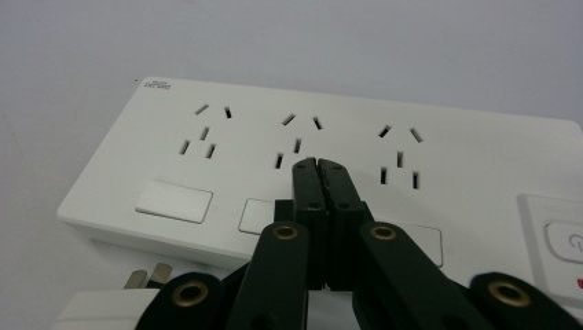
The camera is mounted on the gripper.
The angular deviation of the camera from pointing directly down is 33 deg.
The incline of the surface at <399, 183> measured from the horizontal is 1 deg.
